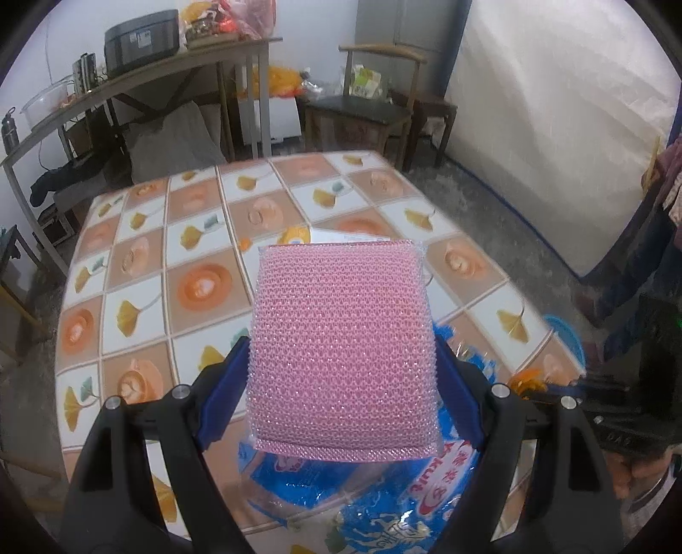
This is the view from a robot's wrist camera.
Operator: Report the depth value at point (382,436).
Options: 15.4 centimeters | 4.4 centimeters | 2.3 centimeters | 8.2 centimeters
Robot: 8.2 centimeters
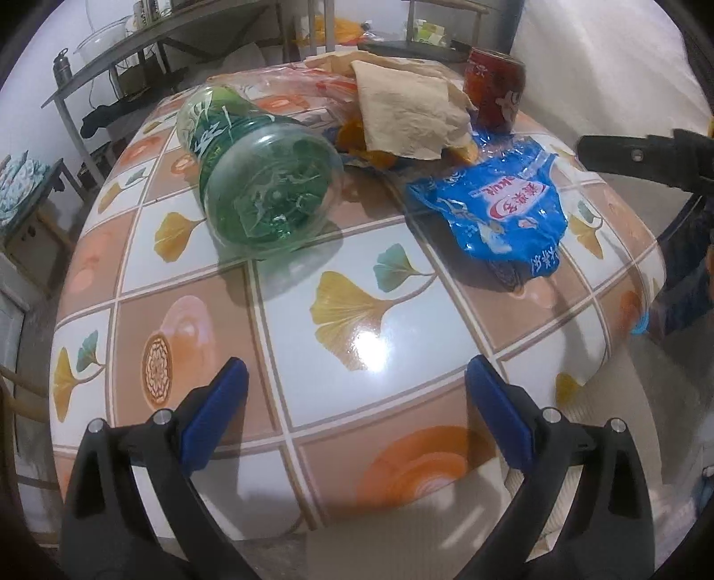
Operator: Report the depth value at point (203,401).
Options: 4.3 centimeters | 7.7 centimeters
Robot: 7.7 centimeters
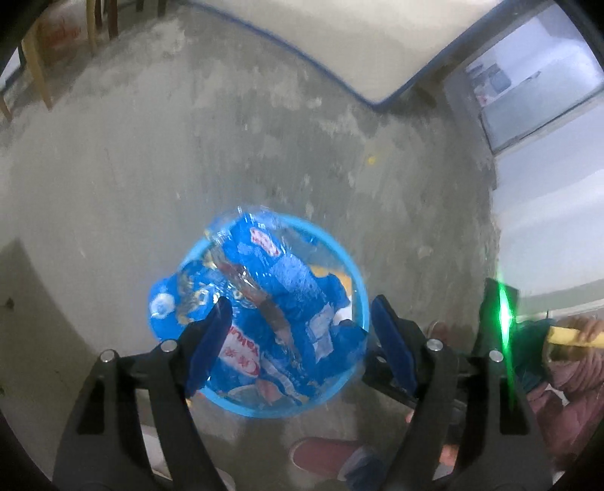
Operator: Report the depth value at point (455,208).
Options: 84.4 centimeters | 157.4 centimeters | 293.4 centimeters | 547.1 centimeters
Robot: 84.4 centimeters
